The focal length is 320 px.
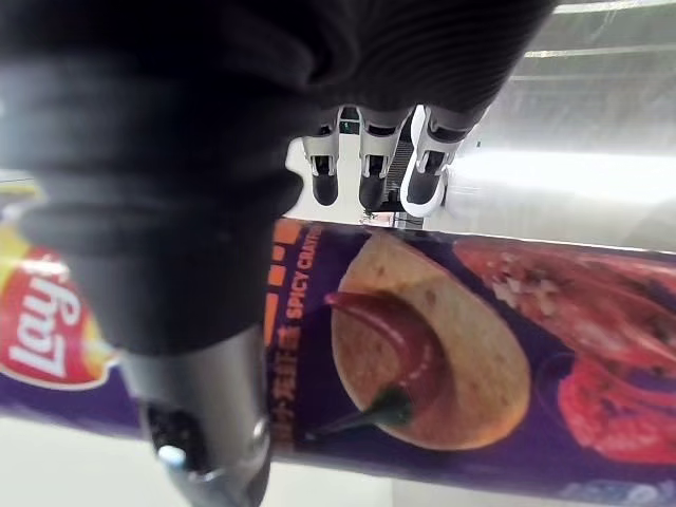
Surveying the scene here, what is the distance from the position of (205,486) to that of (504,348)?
0.241 feet

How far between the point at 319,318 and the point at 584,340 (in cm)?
6.4

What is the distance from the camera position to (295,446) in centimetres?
8.0

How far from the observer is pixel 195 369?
0.060m

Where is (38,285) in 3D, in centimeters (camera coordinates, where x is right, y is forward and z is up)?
(-7.6, 8.3, -0.5)

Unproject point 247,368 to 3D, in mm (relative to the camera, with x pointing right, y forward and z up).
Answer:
(-17, 66, -21)

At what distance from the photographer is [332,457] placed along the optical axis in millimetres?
79

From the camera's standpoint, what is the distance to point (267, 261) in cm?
6.3

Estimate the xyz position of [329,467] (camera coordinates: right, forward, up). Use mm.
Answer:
(0, 83, -52)

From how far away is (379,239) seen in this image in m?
0.090

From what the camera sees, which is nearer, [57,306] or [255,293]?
[255,293]

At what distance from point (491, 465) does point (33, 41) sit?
0.362 ft

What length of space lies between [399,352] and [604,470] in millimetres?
56

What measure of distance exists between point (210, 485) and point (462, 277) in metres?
0.074

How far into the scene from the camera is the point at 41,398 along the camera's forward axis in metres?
0.087

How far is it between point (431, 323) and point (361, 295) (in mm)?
19

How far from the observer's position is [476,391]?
76 millimetres

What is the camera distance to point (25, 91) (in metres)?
0.041

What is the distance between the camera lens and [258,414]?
0.071 m
